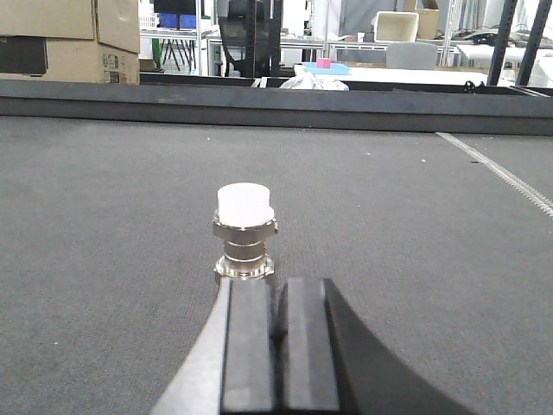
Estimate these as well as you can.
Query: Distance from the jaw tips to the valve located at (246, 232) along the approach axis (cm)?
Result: 19.6
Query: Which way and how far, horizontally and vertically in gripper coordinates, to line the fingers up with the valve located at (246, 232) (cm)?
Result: 2.0 to the left, 7.4 down
